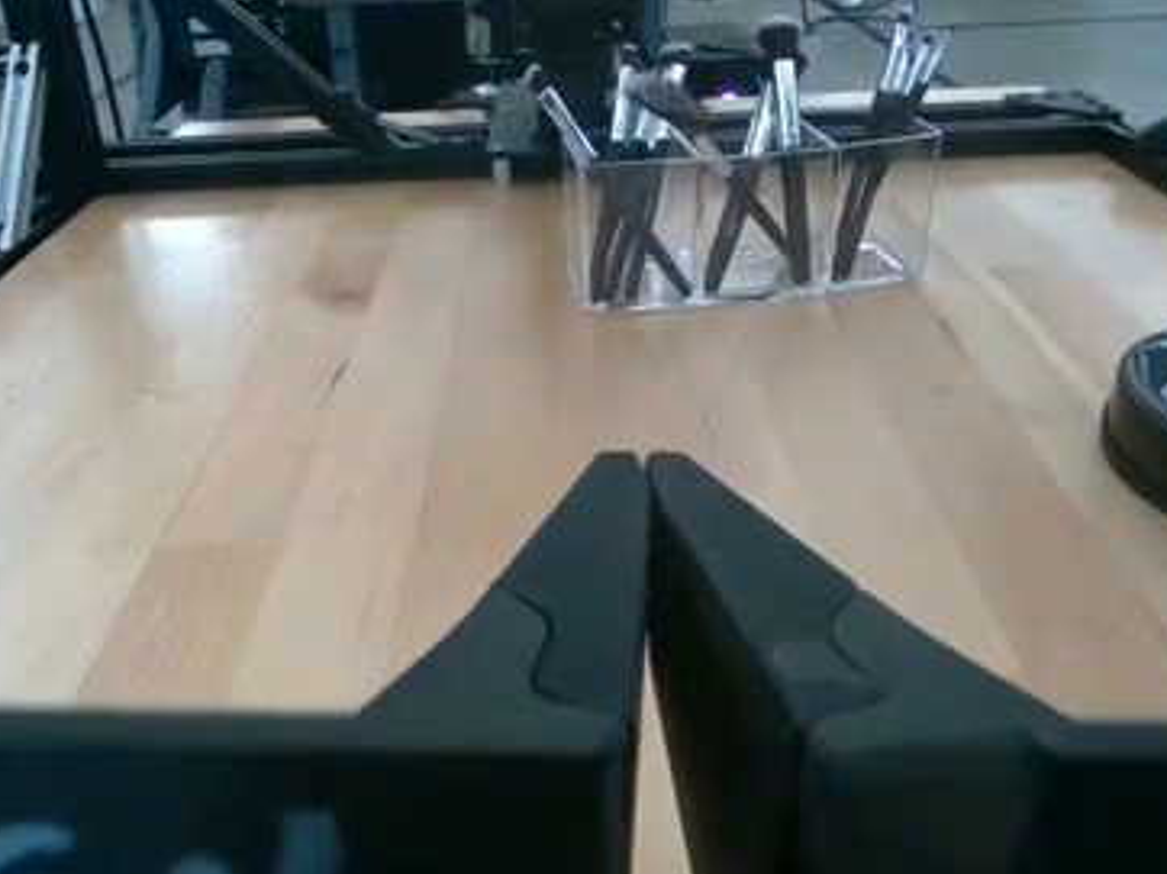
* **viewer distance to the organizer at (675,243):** 53 centimetres
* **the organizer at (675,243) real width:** 7 centimetres
